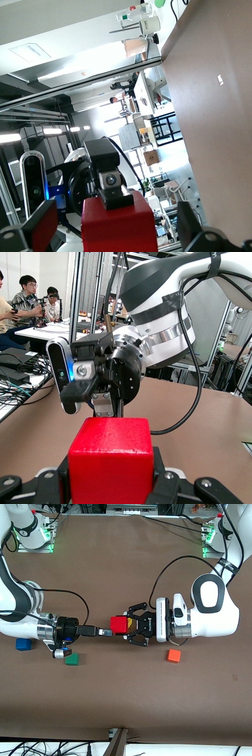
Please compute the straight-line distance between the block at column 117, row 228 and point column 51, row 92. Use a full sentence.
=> A straight line from the block at column 117, row 228 to point column 51, row 92 would be 1.32 metres long.
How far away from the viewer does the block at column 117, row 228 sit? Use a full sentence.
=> Along the camera's viewing axis, the block at column 117, row 228 is 0.14 metres out.
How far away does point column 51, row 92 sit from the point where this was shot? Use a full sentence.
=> The camera sees point column 51, row 92 at a depth of 1.35 metres.
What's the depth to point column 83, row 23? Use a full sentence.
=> Point column 83, row 23 lies at roughly 2.42 metres from the camera.
